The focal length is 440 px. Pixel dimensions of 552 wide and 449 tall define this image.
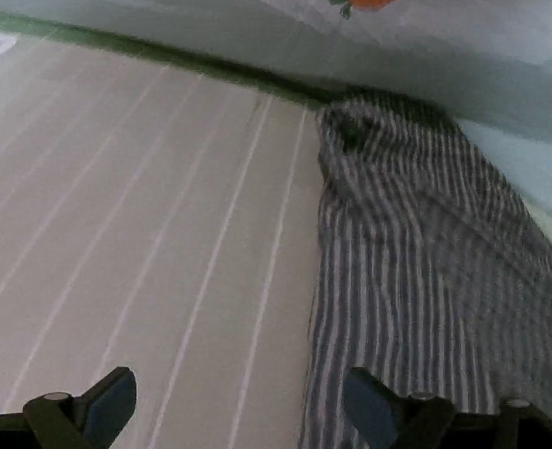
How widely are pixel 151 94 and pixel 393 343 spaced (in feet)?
0.986

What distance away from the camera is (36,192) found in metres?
0.273

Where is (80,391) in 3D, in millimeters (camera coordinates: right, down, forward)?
(-98, 82, 194)

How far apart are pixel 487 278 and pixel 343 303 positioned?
154mm

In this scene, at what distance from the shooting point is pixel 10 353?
19.3cm

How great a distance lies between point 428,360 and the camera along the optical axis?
23.1cm

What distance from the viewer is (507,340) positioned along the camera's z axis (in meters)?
0.280

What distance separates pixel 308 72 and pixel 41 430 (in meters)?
0.396

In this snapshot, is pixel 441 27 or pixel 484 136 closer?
pixel 441 27

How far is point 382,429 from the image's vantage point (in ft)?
0.334

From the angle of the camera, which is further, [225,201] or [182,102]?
[182,102]

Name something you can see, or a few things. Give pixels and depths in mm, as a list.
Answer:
- grey-and-white striped garment (434, 268): 289 mm

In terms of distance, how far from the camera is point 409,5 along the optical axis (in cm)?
35.1

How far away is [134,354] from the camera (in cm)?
21.8

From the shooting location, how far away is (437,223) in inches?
13.29

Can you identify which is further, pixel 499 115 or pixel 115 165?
pixel 499 115

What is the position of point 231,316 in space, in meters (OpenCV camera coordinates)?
(-0.026, 0.054, 0.253)

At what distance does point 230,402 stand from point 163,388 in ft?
0.118
